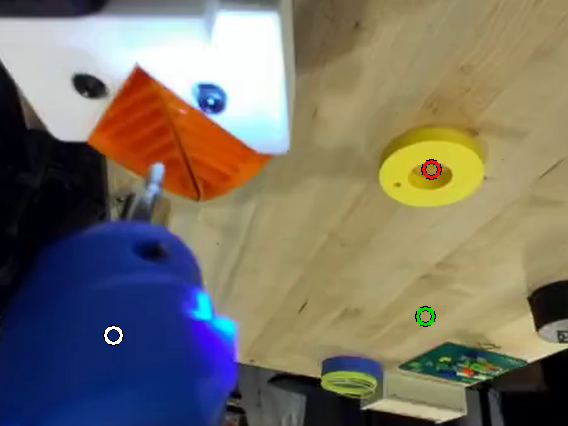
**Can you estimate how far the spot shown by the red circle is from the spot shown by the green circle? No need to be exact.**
~0.34 m

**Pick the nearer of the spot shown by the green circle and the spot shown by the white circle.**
the spot shown by the white circle

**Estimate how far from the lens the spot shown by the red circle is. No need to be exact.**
~0.41 m

